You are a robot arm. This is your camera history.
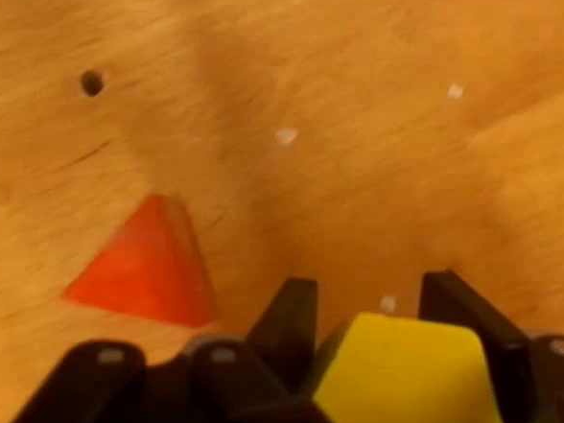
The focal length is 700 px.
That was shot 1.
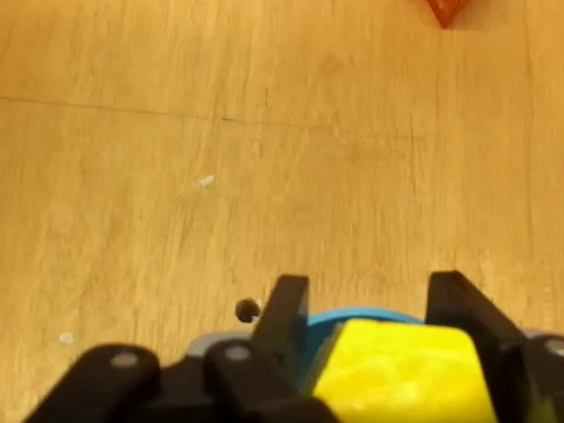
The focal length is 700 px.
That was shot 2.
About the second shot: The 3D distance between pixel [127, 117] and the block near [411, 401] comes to 201 millimeters.
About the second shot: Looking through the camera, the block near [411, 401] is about 129 millimeters away.
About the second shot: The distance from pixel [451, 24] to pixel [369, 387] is 233 millimeters.
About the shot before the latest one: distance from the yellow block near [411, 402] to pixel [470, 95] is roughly 162 millimeters
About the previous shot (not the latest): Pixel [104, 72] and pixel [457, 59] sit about 132 millimeters from each other.
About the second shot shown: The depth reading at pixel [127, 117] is 293 millimeters.
